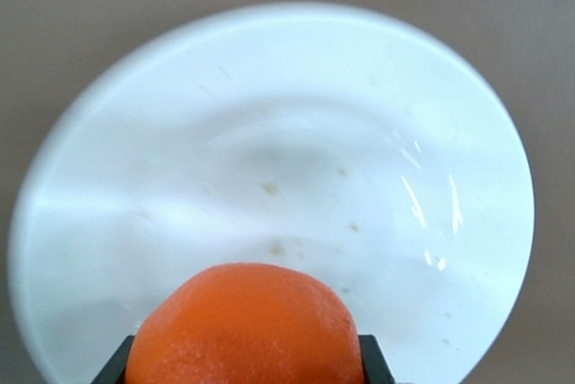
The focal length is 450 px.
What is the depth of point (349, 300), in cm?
23.2
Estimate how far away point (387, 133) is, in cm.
20.4
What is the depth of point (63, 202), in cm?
17.9
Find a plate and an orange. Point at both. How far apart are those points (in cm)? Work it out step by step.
Plate: at (315, 139), depth ≈ 20.2 cm
Orange: at (245, 369), depth ≈ 10.8 cm
Offset in the image plane ≈ 6.8 cm
Depth offset = 20.2 − 10.8 = 9.4 cm
Total distance = √(offset in the image plane² + depth offset²) = √(6.8² + 9.4²) = 11.6 cm
